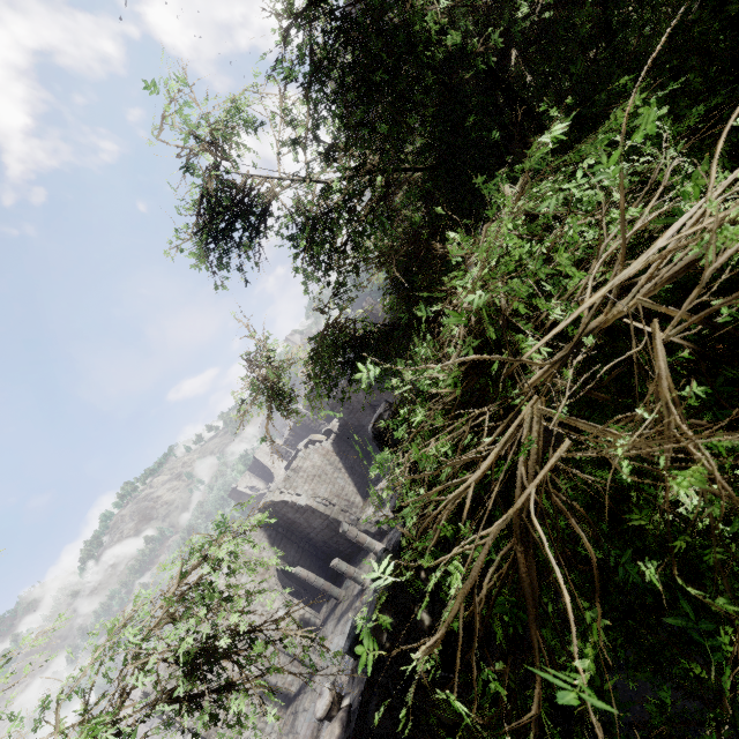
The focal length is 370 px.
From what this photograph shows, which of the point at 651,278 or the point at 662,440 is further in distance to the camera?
the point at 651,278

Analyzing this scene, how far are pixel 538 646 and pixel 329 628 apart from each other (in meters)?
24.7

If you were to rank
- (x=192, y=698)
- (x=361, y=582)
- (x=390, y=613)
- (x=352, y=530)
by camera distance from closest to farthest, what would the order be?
(x=192, y=698) → (x=390, y=613) → (x=352, y=530) → (x=361, y=582)

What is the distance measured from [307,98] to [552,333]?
3543 mm

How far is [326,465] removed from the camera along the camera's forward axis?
30453mm

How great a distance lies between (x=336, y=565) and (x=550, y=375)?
2113 cm

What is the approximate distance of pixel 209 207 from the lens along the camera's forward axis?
3.79 metres

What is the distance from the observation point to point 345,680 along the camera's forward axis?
16469mm

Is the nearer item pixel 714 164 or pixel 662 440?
pixel 662 440

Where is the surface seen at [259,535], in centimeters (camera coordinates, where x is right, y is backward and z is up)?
(-742, -2486, -1115)

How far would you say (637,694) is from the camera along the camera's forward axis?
6500 mm

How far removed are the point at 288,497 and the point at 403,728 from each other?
1888 centimetres

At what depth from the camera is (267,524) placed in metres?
25.3

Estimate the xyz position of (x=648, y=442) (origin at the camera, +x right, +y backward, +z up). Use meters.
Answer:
(0.56, -0.74, -0.15)

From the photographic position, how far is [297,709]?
18750 millimetres

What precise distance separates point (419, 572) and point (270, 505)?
19.3 m

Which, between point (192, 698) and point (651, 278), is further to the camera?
point (192, 698)

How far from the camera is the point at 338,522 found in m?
22.6

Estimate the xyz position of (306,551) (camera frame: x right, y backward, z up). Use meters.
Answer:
(-4.34, -25.50, -12.55)

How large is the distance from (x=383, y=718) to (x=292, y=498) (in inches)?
726

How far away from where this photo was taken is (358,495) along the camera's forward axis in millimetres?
30156

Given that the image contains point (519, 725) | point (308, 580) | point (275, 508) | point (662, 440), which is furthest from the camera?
point (275, 508)

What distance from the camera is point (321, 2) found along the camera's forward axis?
3.13m
